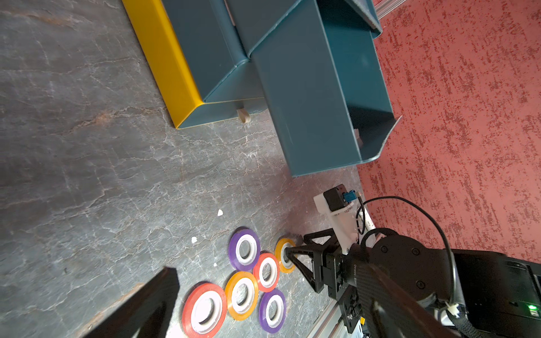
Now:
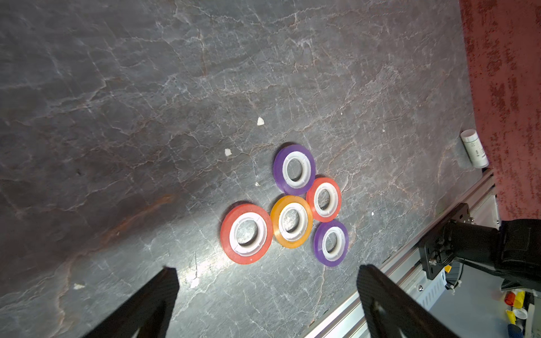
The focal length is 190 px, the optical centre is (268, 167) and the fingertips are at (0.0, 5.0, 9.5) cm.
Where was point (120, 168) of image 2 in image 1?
[103, 263]
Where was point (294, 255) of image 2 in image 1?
[243, 327]
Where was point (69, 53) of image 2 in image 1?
[79, 172]
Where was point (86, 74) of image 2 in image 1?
[90, 187]
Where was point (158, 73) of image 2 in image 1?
[147, 182]
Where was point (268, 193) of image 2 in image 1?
[223, 271]
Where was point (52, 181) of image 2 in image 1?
[39, 282]
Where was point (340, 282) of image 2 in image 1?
out of view
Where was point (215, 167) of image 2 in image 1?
[183, 254]
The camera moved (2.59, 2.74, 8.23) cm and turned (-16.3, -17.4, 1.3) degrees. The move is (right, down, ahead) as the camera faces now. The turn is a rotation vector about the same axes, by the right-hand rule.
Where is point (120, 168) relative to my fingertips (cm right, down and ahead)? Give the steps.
Match in image 1: (103, 263)
Lens distortion: small
Without the rotation = (103, 263) rotated by (16.3, 17.4, -1.3) degrees = (195, 194)
Parallax in x = 195 − 120 = 75 px
Pixels from centre = 195 − 268 = -73 px
Depth = (focal length × move right − pixels from centre × move ahead) / parallax = (190 × 2.59 − (-73) × 8.23) / 75 = (492.1 − (-600.79)) / 75 = 1092.89 / 75 = 14.6 cm
Right of the camera = (x − centre x) × depth / focal length = (120 − 268) × 14.6 / 190 = -11.4 cm
Down from the camera = (y − centre y) × depth / focal length = (168 − 167) × 14.6 / 190 = 0.1 cm
From the fingertips = (right, down, depth) − fingertips = (-11.4, 0.1, 14.6) − (0.0, 5.0, 9.5) = (-11.4, -4.9, 5.1) cm
Would closing now pinch that exact spot? no
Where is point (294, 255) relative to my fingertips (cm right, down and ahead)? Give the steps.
Match in image 1: (243, 327)
Lens distortion: small
Without the rotation = (243, 327) rotated by (16.3, 17.4, -1.3) degrees = (303, 251)
Parallax in x = 303 − 294 = 9 px, too small to triangulate
Depth ≈ 22.2 cm
Right of the camera ≈ 3.0 cm
Down from the camera ≈ 9.6 cm
From the fingertips = (right, down, depth) − fingertips = (3.0, 9.6, 22.2) − (0.0, 5.0, 9.5) = (3.0, 4.6, 12.7) cm
Would closing now pinch that exact spot? no
